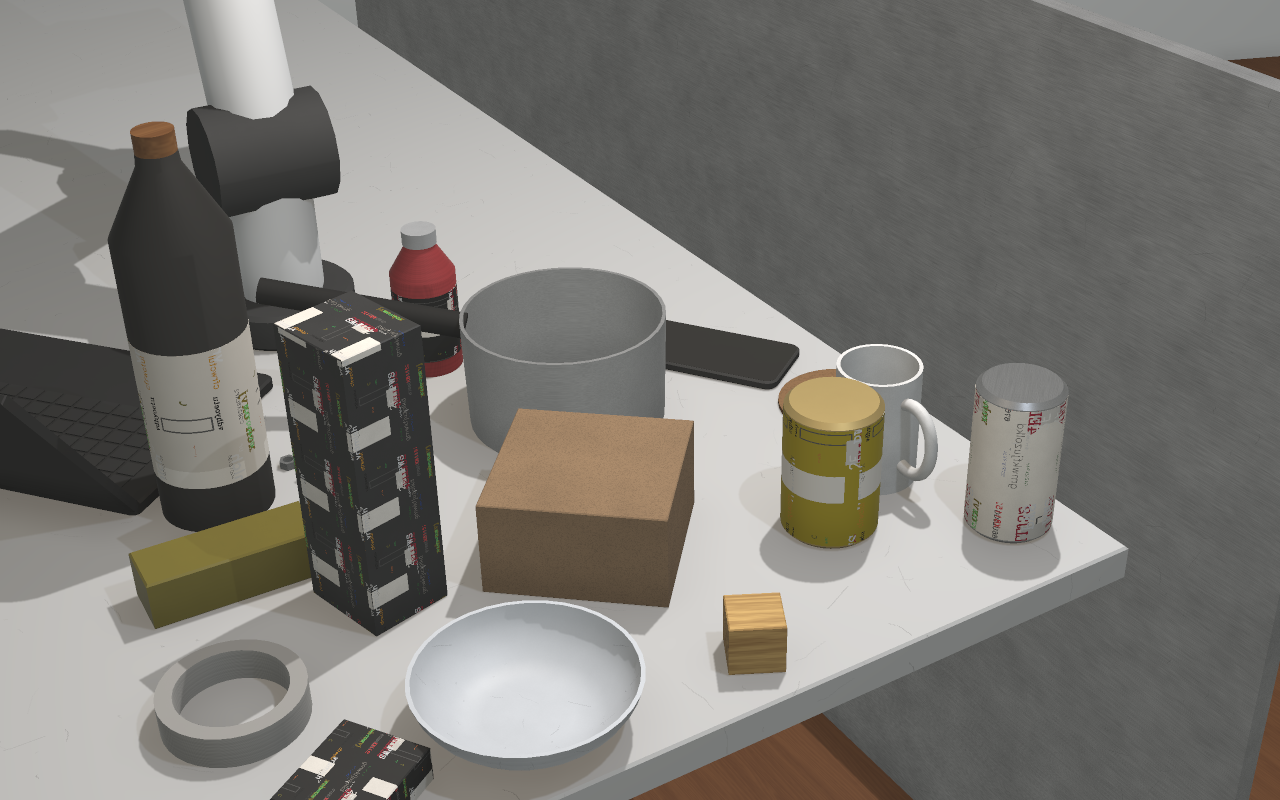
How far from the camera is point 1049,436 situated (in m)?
1.209

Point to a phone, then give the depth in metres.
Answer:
[727, 355], 1.494 metres

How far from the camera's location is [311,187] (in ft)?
4.889

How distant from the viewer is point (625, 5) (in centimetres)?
203.0

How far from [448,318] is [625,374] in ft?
0.525

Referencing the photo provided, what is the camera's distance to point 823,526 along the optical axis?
4.074ft

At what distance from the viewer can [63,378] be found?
1.476m

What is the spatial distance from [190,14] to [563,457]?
0.544 metres

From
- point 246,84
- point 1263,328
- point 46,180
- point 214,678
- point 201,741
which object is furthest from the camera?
point 46,180

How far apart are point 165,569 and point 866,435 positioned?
50.6 centimetres

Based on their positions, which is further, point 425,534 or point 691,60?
point 691,60

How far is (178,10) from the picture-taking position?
239.8cm

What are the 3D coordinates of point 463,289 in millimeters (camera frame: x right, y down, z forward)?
(-171, -107, 1633)

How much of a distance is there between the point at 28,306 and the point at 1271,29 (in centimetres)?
332.8

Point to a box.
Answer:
(587, 507)

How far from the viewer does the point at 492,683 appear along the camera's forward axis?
1.127 meters

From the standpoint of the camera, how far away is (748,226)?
6.335 ft

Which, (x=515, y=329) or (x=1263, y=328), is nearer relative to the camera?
(x=1263, y=328)

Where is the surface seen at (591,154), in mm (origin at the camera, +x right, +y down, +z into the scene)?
(-64, -323, 2220)
